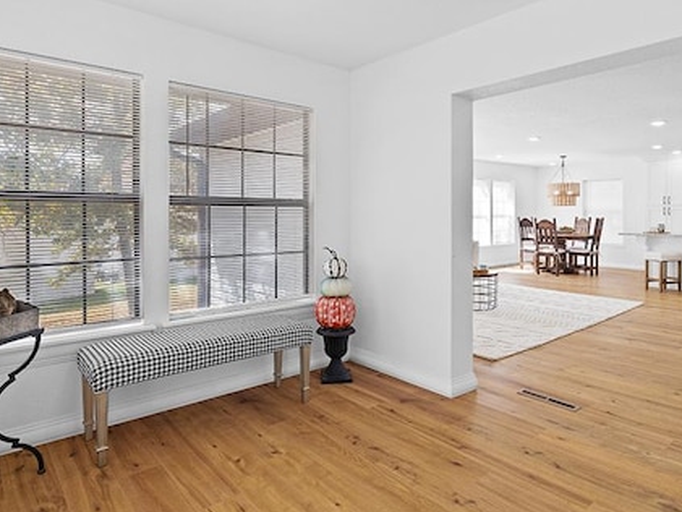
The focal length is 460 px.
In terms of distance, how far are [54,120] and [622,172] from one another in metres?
10.9

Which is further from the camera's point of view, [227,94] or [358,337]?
[358,337]

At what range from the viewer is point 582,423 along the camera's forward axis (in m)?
2.86

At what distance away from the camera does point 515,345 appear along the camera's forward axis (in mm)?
4493

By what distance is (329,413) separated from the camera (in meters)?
3.07

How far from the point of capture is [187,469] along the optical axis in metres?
2.45

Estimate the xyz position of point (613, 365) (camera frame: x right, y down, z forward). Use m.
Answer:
(2.34, 0.93, 3.90)

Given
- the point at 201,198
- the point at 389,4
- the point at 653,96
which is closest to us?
the point at 389,4

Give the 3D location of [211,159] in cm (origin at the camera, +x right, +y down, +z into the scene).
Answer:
(-91, -69, 333)

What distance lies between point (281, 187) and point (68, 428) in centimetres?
211

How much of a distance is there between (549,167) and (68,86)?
36.9ft

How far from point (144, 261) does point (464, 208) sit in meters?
2.21

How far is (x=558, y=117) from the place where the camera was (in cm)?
576

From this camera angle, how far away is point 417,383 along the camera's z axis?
11.6 ft

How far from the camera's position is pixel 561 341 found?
4679 mm

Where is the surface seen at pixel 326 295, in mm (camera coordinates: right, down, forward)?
(-104, 305, 3640)

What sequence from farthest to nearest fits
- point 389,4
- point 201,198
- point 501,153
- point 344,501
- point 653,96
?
point 501,153, point 653,96, point 201,198, point 389,4, point 344,501

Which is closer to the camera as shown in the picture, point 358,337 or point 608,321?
point 358,337

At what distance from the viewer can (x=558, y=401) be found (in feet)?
10.5

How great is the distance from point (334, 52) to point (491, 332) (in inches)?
129

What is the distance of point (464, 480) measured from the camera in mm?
2279

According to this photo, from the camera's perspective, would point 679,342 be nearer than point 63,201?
No

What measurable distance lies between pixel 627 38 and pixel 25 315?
3297 mm
